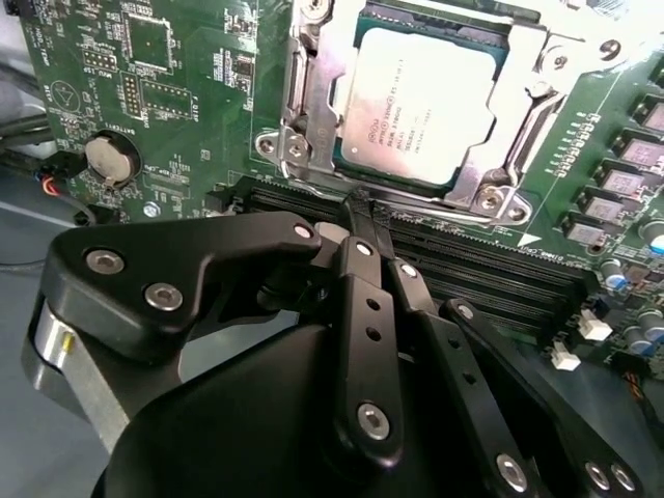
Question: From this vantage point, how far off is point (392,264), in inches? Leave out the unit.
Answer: 4.8

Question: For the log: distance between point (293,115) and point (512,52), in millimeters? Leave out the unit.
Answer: 68

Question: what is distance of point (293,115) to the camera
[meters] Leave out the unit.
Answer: 0.138

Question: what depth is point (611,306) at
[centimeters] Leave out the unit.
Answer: 14.2

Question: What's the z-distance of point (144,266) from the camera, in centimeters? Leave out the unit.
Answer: 7.5

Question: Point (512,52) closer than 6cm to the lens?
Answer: No.

